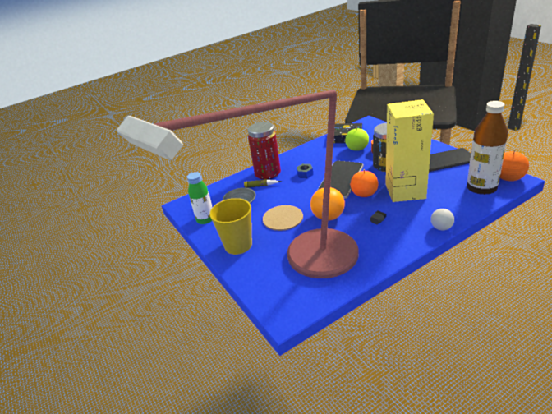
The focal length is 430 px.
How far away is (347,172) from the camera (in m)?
1.093

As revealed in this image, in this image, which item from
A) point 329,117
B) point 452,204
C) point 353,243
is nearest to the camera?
point 329,117

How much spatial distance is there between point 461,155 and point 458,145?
153.0cm

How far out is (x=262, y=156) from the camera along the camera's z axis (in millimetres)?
1083

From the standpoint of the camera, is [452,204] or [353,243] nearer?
[353,243]

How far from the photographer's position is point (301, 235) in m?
0.895

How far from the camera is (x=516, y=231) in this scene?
185.9 centimetres

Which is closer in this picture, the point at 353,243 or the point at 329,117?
the point at 329,117

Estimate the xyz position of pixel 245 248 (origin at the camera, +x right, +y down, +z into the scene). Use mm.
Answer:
(-64, 86, 893)

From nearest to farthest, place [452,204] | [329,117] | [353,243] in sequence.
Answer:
[329,117]
[353,243]
[452,204]

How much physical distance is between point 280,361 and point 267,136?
80.6 centimetres

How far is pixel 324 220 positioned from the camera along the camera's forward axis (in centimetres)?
82.1

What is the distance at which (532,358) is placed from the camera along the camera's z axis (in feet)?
4.525

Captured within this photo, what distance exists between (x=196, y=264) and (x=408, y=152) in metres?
1.257

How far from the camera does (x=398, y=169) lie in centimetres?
93.2

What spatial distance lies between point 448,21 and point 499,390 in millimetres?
1450

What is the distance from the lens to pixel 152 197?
2.457 meters

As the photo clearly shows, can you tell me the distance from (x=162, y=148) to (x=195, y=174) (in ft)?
1.639

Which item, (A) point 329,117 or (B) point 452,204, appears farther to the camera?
(B) point 452,204

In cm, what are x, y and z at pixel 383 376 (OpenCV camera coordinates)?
(33.5, 53.3, 138.2)

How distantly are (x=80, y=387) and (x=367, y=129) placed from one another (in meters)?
1.288

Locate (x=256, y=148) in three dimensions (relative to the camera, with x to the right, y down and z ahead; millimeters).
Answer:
(-49, -146, 1073)

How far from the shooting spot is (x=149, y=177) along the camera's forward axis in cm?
265.7
